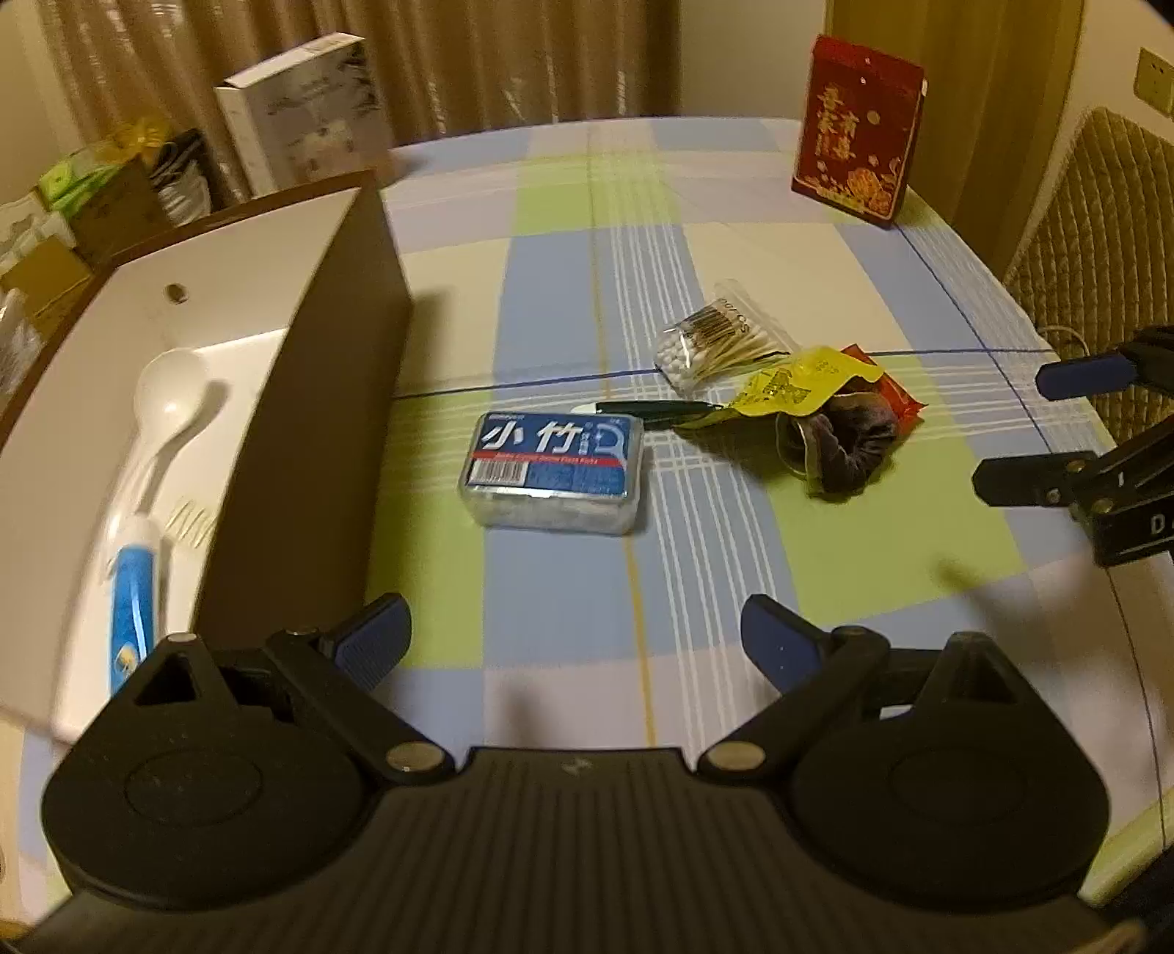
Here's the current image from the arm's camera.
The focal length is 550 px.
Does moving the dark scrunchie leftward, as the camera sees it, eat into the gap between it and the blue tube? yes
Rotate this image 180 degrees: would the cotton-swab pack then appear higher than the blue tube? no
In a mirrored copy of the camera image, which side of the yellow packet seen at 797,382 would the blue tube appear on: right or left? right
